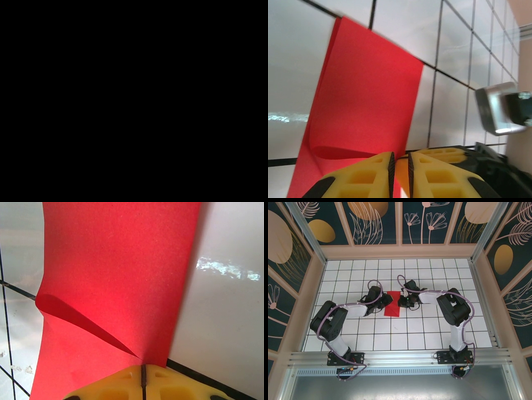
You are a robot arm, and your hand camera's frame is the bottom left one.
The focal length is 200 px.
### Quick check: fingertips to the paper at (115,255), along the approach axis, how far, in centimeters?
2.2 cm

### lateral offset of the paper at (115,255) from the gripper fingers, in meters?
left by 0.013 m

